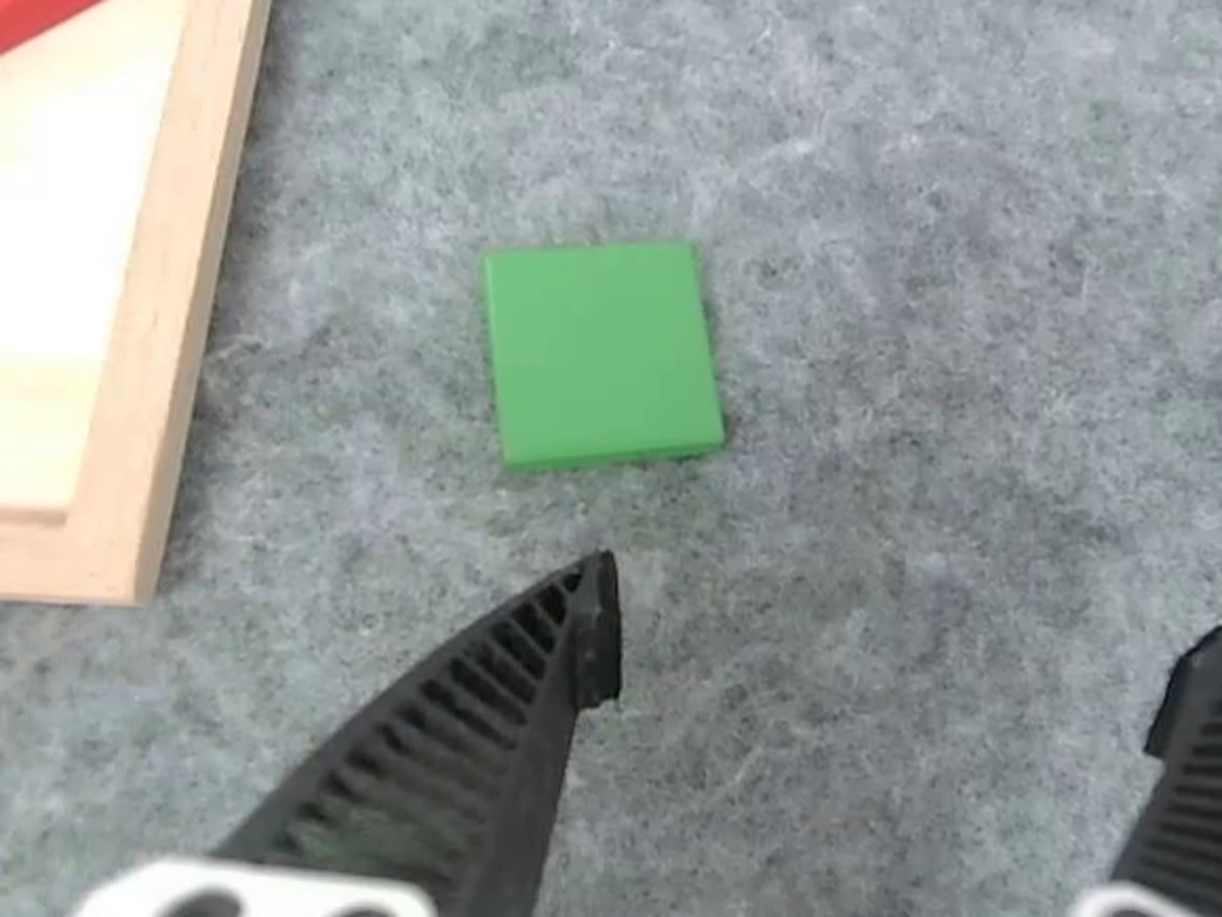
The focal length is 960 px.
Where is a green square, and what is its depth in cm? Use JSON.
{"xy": [603, 353], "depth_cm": 15.6}
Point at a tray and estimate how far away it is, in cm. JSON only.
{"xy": [180, 308], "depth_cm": 14.5}
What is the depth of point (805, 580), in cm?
16.1
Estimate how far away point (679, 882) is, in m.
0.145
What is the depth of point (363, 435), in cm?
15.5
